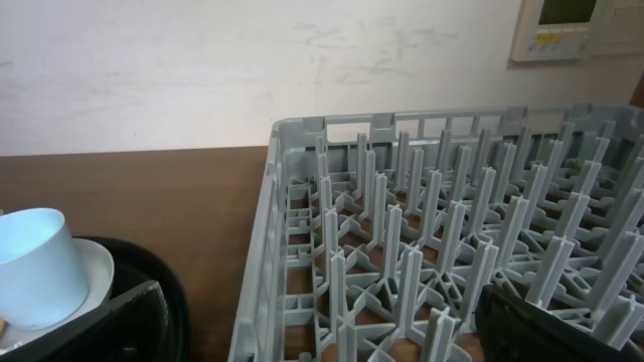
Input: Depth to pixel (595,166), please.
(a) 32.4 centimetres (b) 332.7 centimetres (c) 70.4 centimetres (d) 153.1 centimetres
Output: a
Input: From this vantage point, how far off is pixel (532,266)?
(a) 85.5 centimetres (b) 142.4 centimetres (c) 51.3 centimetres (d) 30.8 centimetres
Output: d
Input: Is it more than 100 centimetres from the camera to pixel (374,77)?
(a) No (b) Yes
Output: a
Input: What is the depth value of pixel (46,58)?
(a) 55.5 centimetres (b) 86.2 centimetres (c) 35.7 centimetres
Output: a
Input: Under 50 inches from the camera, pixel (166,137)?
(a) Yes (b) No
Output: a
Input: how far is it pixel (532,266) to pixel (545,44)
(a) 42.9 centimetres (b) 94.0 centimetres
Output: a
